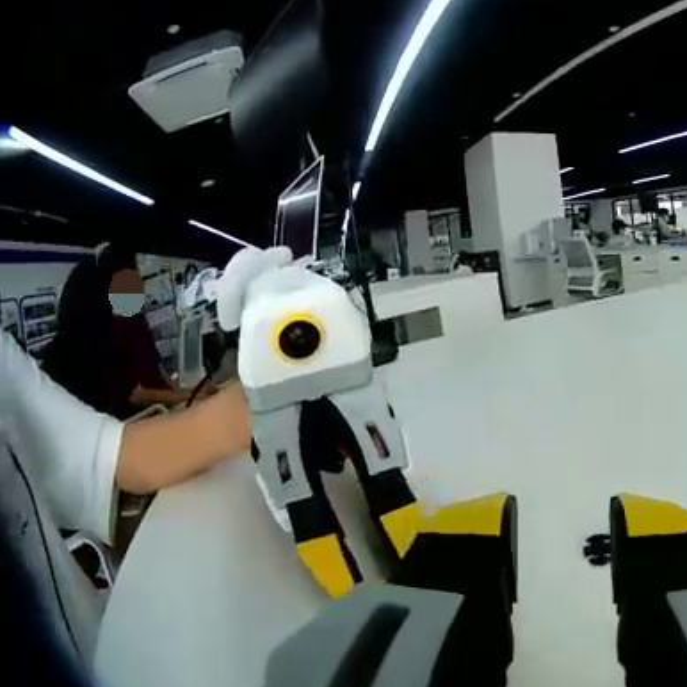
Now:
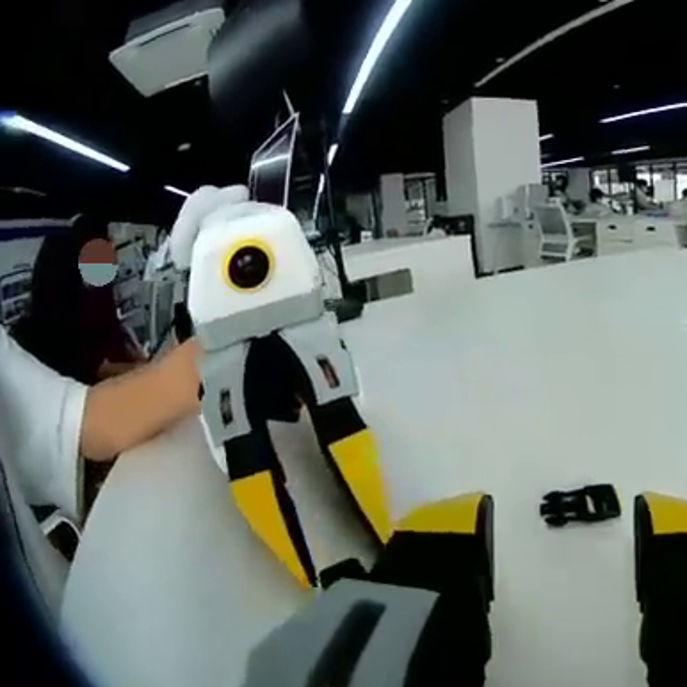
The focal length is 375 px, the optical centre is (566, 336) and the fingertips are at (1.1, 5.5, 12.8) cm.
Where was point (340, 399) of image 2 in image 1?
[390, 470]
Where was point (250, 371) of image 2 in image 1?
[303, 434]
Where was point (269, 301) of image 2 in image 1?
[319, 369]
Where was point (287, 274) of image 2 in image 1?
[337, 346]
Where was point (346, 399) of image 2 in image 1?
[395, 471]
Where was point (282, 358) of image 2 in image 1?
[332, 421]
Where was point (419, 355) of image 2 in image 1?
[455, 401]
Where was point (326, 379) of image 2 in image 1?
[376, 448]
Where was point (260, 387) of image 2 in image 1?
[312, 445]
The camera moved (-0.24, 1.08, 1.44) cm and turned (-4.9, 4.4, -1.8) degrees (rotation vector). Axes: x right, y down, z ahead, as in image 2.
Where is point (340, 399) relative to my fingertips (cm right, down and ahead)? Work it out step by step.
Match in image 1: (390, 470)
Lens distortion: too large to triangulate
Depth by eye ≈ 14.4 cm
Right of the camera ≈ -10.0 cm
Down from the camera ≈ 2.8 cm
From the fingertips = (right, down, depth) - fingertips = (-10.0, 2.8, 14.4) - (1.1, 5.5, 12.8) = (-11.1, -2.7, 1.6) cm
If I closed now, would that point be between the fingertips? no
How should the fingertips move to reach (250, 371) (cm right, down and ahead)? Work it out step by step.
Match in image 1: (303, 434)
Lens distortion: too large to triangulate
Depth by eye ≈ 13.8 cm
Right of the camera ≈ -15.9 cm
Down from the camera ≈ 1.7 cm
From the fingertips = (right, down, depth) - fingertips = (-15.9, 1.7, 13.8) - (1.1, 5.5, 12.8) = (-17.0, -3.8, 1.0) cm
If I closed now, would that point be between the fingertips? no
